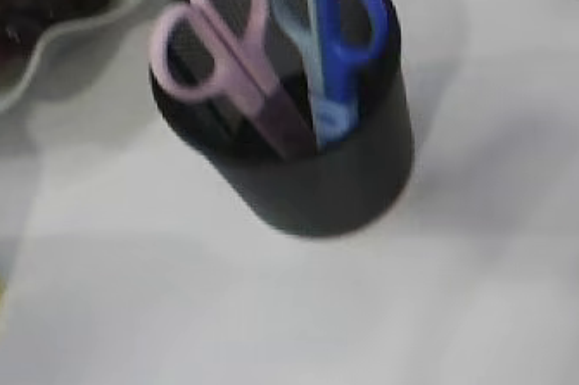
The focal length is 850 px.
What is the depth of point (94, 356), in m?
0.366
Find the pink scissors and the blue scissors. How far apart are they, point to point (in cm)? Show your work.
Pink scissors: at (241, 76), depth ≈ 27.4 cm
Blue scissors: at (334, 63), depth ≈ 27.6 cm
Difference across the image ≈ 3.1 cm
Depth difference = 27.6 − 27.4 = 0.2 cm
Distance = √(difference across the image² + depth difference²) = √(3.1² + 0.2²) = 3.1 cm
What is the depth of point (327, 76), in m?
0.281
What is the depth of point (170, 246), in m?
0.373
